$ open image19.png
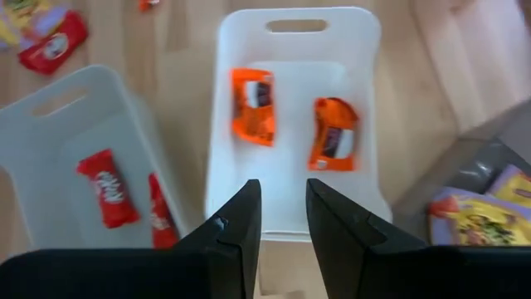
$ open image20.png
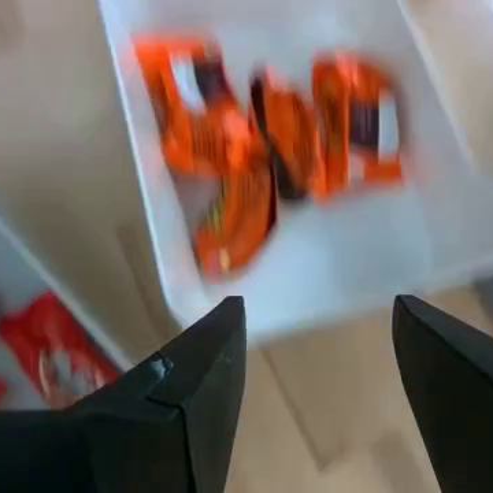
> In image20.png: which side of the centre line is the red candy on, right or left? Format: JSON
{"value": "left"}
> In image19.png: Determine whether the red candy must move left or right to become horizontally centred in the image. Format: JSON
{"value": "right"}
